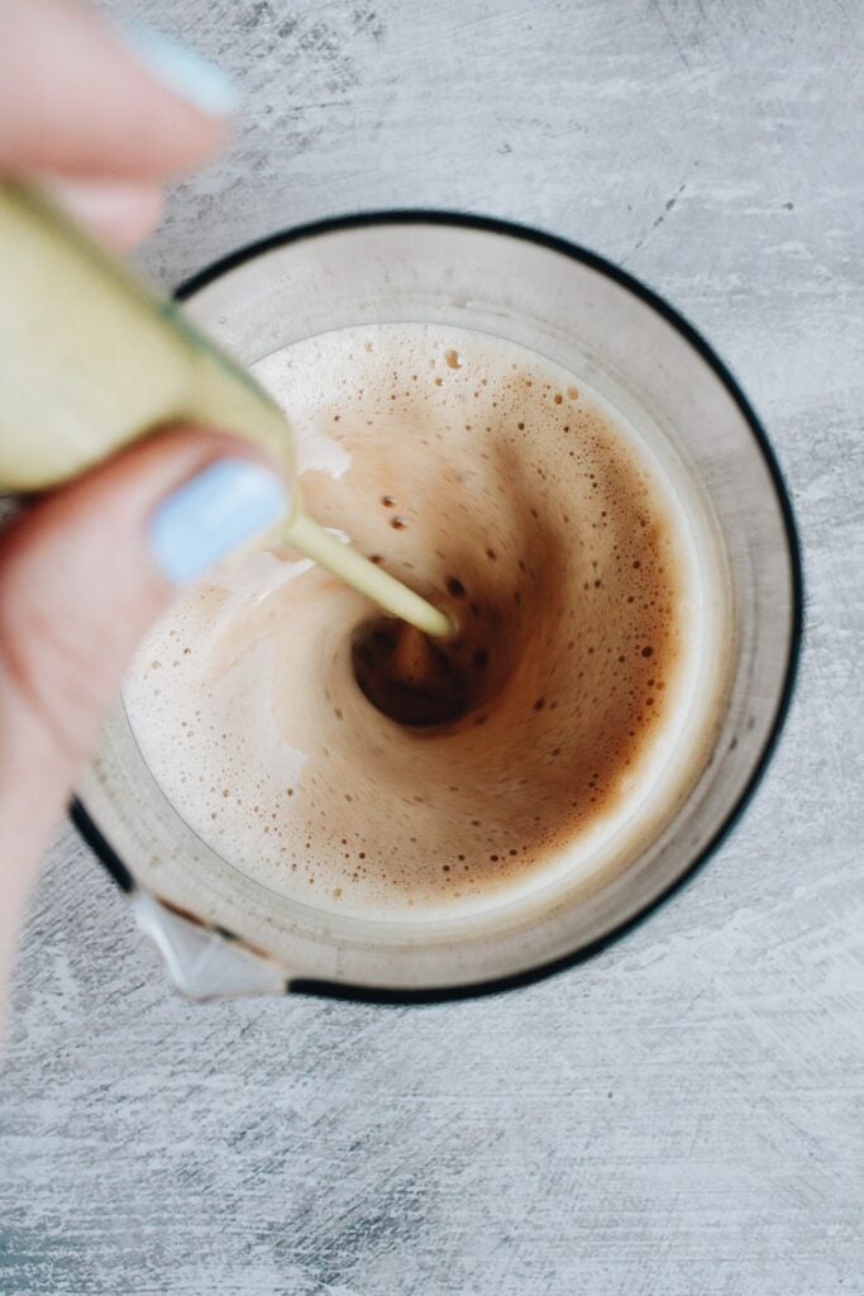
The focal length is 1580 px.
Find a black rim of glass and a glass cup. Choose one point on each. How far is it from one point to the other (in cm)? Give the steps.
Black rim of glass: pixel (789, 533), depth ~ 18.7 cm
Glass cup: pixel (649, 392), depth ~ 19.7 cm
Gap in the image plane ~ 2.4 cm
Depth gap = 19.7 - 18.7 = 1.0 cm
Straight-line distance = sqrt(gap in the image plane**2 + depth gap**2) = sqrt(2.4**2 + 1.0**2) = 2.6 cm
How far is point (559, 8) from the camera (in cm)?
23.1
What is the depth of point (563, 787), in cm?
20.6
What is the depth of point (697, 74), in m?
0.232
